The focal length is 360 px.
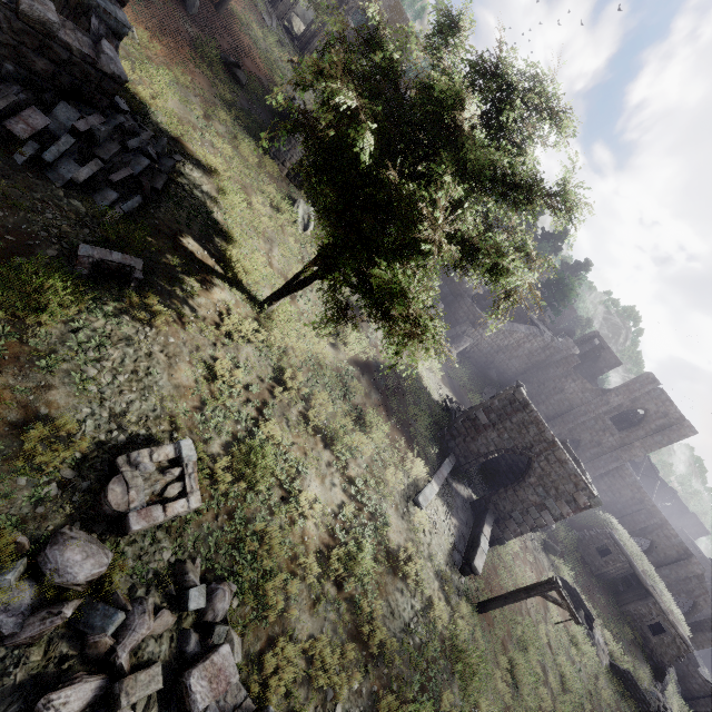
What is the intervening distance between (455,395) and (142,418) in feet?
73.7

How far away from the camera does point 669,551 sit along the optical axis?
3084cm

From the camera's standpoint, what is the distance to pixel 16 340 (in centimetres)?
637

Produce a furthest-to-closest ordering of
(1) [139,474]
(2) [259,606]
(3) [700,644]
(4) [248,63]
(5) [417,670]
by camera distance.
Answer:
(3) [700,644], (4) [248,63], (5) [417,670], (2) [259,606], (1) [139,474]

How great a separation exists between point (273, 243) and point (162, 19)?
37.6 ft

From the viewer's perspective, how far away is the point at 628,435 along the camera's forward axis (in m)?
32.1

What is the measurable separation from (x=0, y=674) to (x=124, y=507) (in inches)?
85.3

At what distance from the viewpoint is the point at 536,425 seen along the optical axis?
16.7 m

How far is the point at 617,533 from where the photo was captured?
2636 centimetres

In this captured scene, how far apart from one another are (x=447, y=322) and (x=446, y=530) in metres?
21.6

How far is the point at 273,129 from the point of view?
822 inches

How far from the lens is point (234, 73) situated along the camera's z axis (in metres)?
19.3

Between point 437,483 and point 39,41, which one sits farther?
point 437,483

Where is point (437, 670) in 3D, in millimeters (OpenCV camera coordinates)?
(2275, 8745, 9906)

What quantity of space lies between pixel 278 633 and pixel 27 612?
4659mm

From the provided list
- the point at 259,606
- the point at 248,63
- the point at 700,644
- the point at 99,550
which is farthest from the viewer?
the point at 700,644

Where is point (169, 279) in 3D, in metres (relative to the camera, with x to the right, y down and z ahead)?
(-4.97, -2.03, 9.49)

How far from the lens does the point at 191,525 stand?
23.5 ft

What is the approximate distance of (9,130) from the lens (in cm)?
800

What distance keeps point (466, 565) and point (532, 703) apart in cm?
657

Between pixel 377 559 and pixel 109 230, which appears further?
pixel 377 559

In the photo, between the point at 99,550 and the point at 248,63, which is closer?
the point at 99,550

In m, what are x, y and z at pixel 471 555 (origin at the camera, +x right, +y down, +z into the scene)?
(4.56, 7.91, 14.10)
